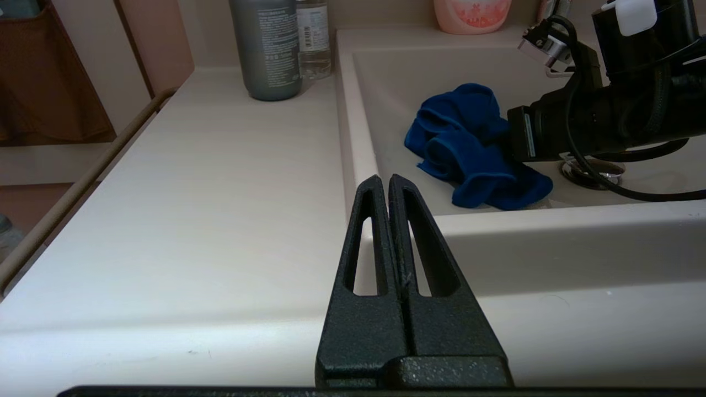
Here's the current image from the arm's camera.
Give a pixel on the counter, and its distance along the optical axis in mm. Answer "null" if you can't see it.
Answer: column 193, row 193, 314 mm
